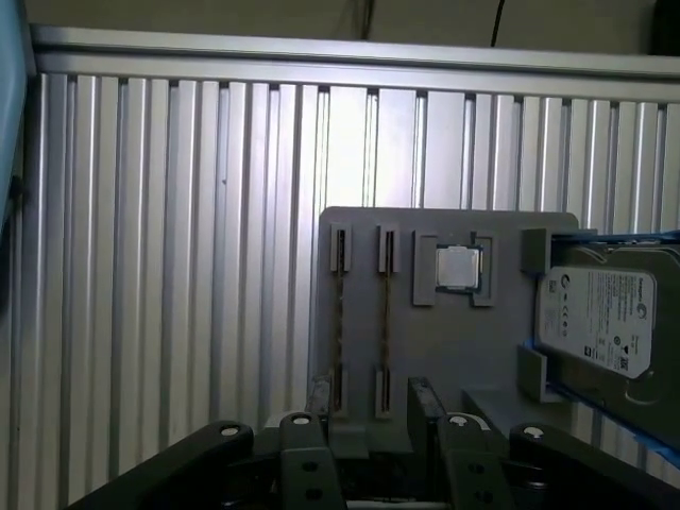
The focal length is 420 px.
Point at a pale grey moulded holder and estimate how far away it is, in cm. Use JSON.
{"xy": [456, 351], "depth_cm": 33.2}
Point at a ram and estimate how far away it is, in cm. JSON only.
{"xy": [340, 319], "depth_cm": 32.8}
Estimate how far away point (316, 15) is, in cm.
34.9
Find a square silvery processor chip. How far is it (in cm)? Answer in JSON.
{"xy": [458, 267], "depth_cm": 32.2}
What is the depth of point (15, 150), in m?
0.295
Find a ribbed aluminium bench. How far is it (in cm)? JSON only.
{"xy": [160, 265], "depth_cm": 33.2}
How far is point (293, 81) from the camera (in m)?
0.331
